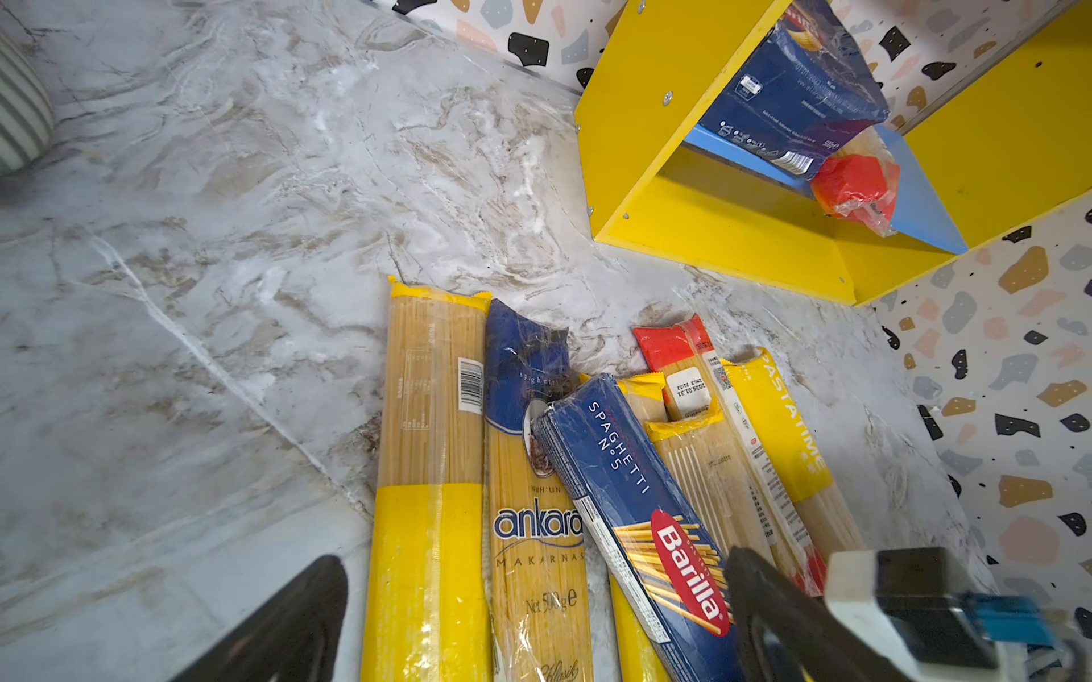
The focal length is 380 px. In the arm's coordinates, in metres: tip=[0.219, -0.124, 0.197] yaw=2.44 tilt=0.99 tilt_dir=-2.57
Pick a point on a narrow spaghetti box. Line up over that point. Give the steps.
Narrow spaghetti box: at (642, 524)
Going straight down, the gripper lands at: (423, 571)
Gap right in the image ≈ 0.136 m
Gap up in the image ≈ 0.025 m
Image right, in the arm's axes = (cos(yaw), sin(yaw)) = (cos(2.44), sin(2.44)) = (-0.764, 0.645)
Image up, in the arm's axes = (-sin(yaw), cos(yaw)) = (-0.645, -0.764)
Move = gap right · image right + gap up · image up = 0.136 · (-0.764, 0.645) + 0.025 · (-0.645, -0.764) = (-0.120, 0.069) m
Goal = tip + move = (0.219, -0.124) + (-0.120, 0.069) = (0.099, -0.055) m
Length of the move = √((-0.120)² + 0.069²) = 0.138 m
Already lined up (within 0.02 m)? 0.138 ≥ 0.02, so no
